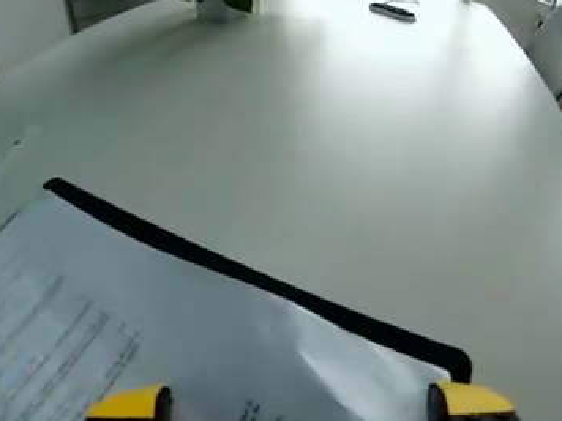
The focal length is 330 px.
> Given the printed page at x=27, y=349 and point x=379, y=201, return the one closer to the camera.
The printed page at x=27, y=349 is the nearer one.
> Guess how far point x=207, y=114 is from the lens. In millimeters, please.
Approximately 284 millimeters.
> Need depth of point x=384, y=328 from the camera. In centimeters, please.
It's about 13.9 centimeters away.
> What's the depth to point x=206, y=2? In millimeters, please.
The depth is 525 millimeters.
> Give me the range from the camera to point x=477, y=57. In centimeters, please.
About 43.5 centimeters.
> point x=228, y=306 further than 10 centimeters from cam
Yes
